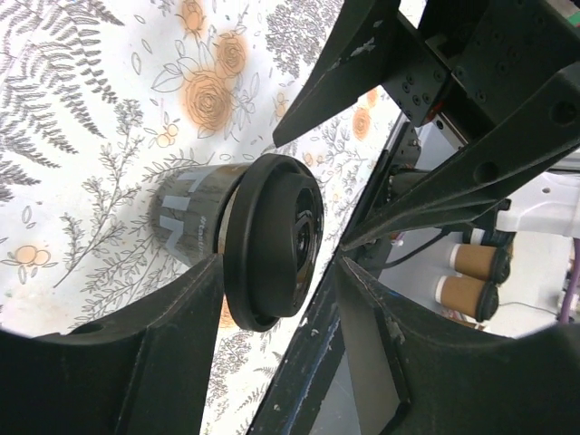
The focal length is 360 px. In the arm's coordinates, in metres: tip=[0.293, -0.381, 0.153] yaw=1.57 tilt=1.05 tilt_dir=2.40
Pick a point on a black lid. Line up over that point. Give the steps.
Black lid: pixel (275, 226)
Where the gripper would land: (258, 258)
Offset right in the picture ≈ 0.007 m
Offset up in the picture ≈ 0.014 m
Picture right, in the arm's axes = (cos(yaw), sin(yaw)) = (cos(1.57), sin(1.57)) = (0.001, 1.000)
Picture up, in the arm's axes = (-sin(yaw), cos(yaw)) = (-1.000, 0.001)
Move = offset right × picture right + offset up × picture up = 0.007 × (0.001, 1.000) + 0.014 × (-1.000, 0.001) = (-0.014, 0.007) m
Target = tip + move = (0.293, -0.381) + (-0.014, 0.007) = (0.279, -0.374) m
Length of the move = √((-0.014)² + 0.007²) = 0.016 m
Lined up before moving (within 0.02 m)? 0.016 < 0.02, so yes
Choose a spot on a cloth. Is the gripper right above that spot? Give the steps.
Cloth: pixel (123, 94)
Where the gripper would land: (258, 258)
Offset right in the picture ≈ 0.000 m
Offset up in the picture ≈ 0.082 m
Picture right, in the arm's axes = (cos(yaw), sin(yaw)) = (cos(1.57), sin(1.57)) = (0.001, 1.000)
Picture up, in the arm's axes = (-sin(yaw), cos(yaw)) = (-1.000, 0.001)
Move = offset right × picture right + offset up × picture up = 0.000 × (0.001, 1.000) + 0.082 × (-1.000, 0.001) = (-0.082, 0.000) m
Target = tip + move = (0.293, -0.381) + (-0.082, 0.000) = (0.211, -0.381) m
Length of the move = √((-0.082)² + 0.000²) = 0.082 m
Lined up (within 0.02 m)? 0.082 ≥ 0.02, so no
